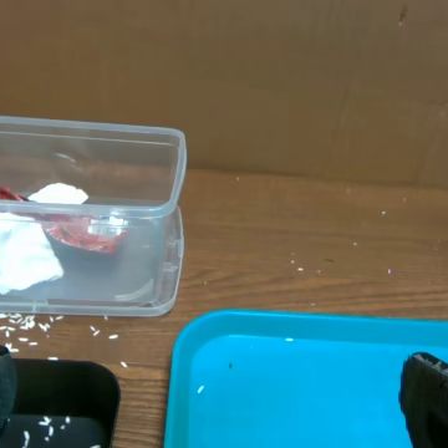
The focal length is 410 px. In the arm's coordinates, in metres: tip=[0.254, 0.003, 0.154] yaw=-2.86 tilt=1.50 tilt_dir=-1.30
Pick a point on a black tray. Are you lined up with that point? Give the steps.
Black tray: at (69, 390)
Where the gripper would land if lowered vertically: below the image
Offset right in the image ~ -0.072 m
Offset up in the image ~ 0.096 m
Image right, in the arm's axes = (cos(yaw), sin(yaw)) = (cos(-2.86), sin(-2.86)) = (-0.961, -0.278)
Image up, in the arm's axes = (-sin(yaw), cos(yaw)) = (0.278, -0.961)
Move = offset right * image right + offset up * image up = -0.072 * (-0.961, -0.278) + 0.096 * (0.278, -0.961) = (0.096, -0.072) m
New position = tip + move = (0.254, 0.003) + (0.096, -0.072) = (0.350, -0.069) m
Distance to move = sqrt(0.096**2 + (-0.072)**2) = 0.120 m
Lined up (within 0.02 m)? 0.120 >= 0.02, so no
